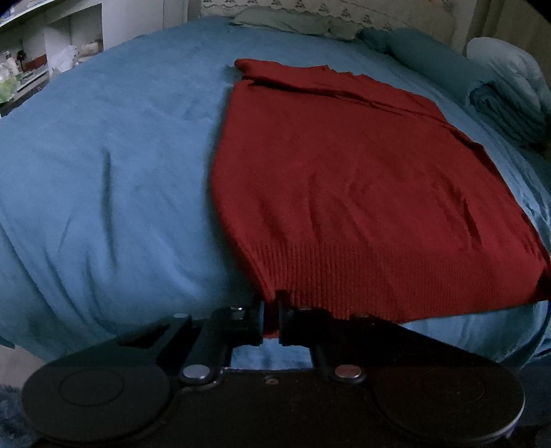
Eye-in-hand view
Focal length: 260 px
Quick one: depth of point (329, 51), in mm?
Around 738 mm
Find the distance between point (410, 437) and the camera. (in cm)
Around 3.3 cm
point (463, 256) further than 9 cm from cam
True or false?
True
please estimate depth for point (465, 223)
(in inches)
Around 8.3 in
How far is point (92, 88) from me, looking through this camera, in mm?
Around 328 mm
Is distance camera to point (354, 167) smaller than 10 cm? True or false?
False
